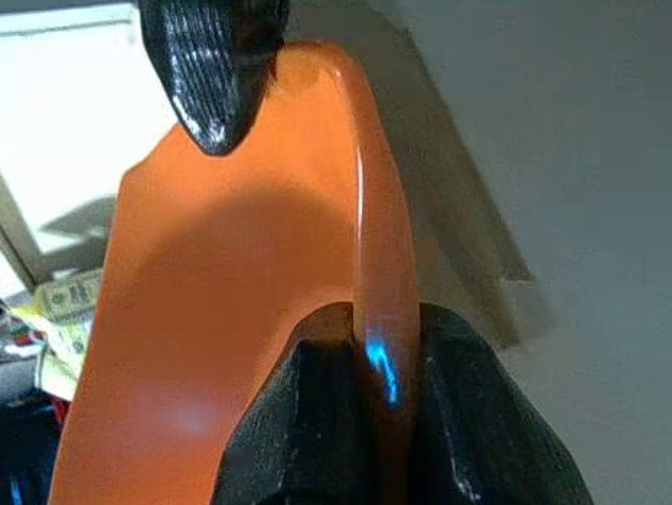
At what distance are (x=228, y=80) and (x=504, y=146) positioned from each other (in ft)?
1.413

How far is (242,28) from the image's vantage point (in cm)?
11.9

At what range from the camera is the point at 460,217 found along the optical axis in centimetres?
46.5

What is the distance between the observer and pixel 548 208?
503 mm

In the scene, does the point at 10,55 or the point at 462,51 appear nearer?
the point at 10,55

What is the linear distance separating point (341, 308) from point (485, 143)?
45.5 centimetres

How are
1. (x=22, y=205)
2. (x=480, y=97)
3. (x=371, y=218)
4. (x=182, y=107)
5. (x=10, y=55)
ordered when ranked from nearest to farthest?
1. (x=371, y=218)
2. (x=182, y=107)
3. (x=10, y=55)
4. (x=480, y=97)
5. (x=22, y=205)

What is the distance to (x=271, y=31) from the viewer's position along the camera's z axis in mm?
123

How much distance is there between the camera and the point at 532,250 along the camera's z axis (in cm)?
48.0

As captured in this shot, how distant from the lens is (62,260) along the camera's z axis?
80.7 cm

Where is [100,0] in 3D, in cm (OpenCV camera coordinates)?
(-17.8, -19.0, 43.8)

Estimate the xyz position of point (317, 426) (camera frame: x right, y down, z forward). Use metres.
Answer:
(-0.002, 0.019, 0.063)

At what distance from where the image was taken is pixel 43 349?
0.759 m

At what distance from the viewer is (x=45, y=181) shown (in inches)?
24.41

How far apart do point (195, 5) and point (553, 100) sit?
512 mm

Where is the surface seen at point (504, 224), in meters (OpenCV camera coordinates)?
(0.137, -0.023, 0.480)

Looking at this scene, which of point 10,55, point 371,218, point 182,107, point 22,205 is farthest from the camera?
point 22,205

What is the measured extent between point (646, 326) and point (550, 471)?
1.606 ft

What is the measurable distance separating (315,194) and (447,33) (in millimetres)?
463

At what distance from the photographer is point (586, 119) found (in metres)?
0.565

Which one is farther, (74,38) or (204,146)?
(74,38)

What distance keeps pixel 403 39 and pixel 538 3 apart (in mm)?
187

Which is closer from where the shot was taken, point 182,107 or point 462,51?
point 182,107
